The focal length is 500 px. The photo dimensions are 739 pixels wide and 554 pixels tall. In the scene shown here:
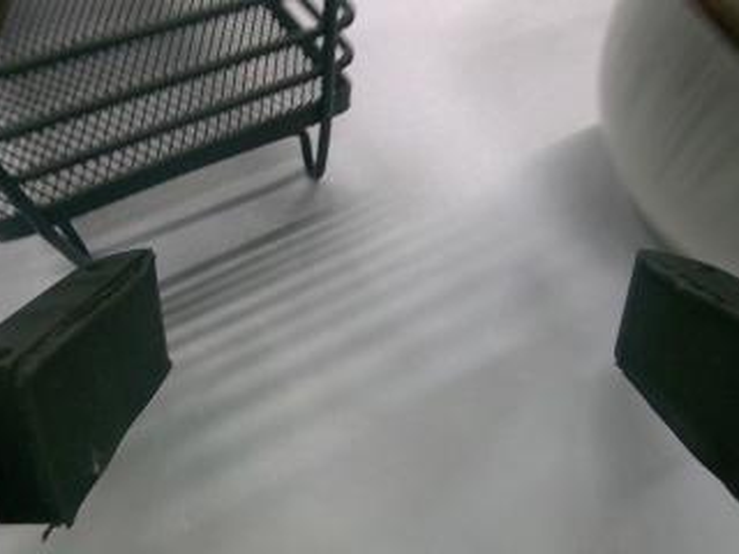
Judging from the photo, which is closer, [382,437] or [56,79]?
[382,437]

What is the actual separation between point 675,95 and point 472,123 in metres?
0.071

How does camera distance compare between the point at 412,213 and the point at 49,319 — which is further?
the point at 412,213

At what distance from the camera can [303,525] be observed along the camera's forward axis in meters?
0.102

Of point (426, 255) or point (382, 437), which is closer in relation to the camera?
point (382, 437)

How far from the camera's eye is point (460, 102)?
162 mm

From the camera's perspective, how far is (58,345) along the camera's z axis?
0.061m

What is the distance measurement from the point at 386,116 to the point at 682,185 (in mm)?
86

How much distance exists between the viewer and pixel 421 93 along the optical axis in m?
0.163

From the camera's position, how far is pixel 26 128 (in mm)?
80

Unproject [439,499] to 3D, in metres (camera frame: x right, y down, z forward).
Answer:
(0.015, 0.048, 0.107)

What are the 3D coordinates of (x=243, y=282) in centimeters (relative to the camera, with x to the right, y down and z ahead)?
(-3.2, 0.1, 12.6)

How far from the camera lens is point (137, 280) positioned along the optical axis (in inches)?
3.16

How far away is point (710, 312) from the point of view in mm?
72

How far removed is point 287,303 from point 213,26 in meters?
0.108

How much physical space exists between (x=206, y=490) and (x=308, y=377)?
0.032 metres

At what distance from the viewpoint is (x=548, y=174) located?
0.497ft

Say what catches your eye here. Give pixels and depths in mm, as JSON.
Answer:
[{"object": "cream bowl", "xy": [723, 128], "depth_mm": 86}]
